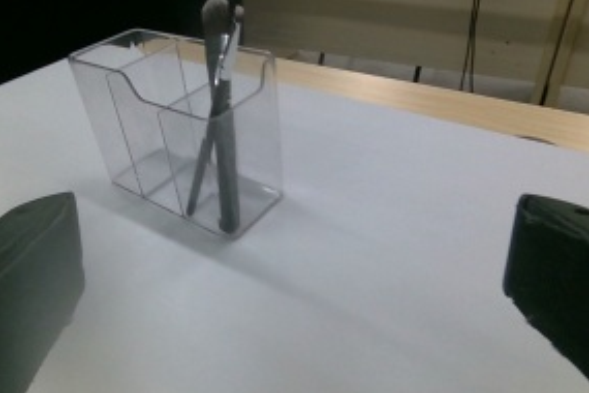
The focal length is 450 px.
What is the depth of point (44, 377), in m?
0.21
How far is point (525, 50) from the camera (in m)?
1.26
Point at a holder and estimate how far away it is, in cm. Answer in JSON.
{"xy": [193, 160], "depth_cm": 25.5}
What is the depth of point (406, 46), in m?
1.44
